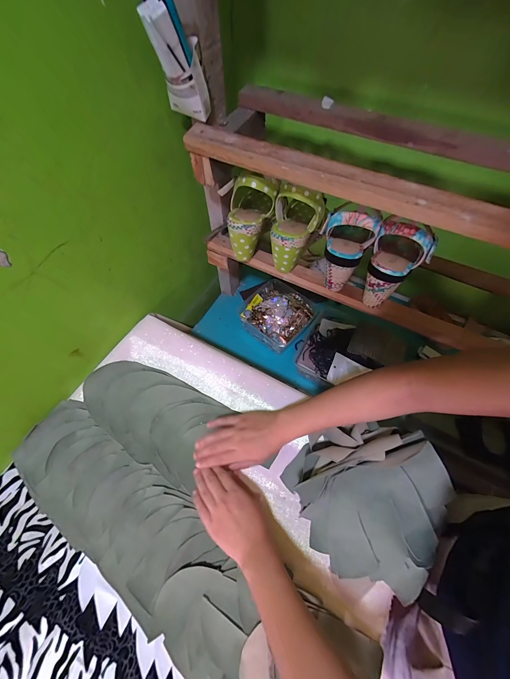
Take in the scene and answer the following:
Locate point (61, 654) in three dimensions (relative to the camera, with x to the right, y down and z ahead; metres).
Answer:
(-0.243, 0.395, 0.349)

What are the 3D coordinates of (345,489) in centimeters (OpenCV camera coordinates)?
(13.6, 22.8, 42.1)

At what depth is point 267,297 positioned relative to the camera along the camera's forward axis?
2.438ft

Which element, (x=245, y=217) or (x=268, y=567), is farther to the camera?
(x=245, y=217)

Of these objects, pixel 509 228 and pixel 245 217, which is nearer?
pixel 509 228

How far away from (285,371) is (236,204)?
1.314 ft

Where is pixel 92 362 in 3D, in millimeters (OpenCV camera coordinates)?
(-309, 44, 529)

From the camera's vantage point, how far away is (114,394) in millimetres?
521

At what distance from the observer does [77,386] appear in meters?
0.525

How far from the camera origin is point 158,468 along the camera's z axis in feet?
1.487

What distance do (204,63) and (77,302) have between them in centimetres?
39.8

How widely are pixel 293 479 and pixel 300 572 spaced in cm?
11.9

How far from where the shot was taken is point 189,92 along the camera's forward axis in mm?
386

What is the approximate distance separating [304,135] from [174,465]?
0.720m

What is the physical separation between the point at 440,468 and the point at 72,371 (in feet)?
2.050

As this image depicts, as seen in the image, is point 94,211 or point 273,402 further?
point 273,402

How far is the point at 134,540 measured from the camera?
15.93 inches

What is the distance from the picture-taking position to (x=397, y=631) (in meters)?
0.492

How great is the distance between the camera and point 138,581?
383 millimetres

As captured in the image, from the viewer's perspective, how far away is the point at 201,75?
1.263ft

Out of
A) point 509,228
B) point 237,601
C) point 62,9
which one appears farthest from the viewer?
point 62,9

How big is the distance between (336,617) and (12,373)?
56.8cm

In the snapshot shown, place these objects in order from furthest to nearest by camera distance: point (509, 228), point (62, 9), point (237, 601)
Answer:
point (62, 9) → point (237, 601) → point (509, 228)
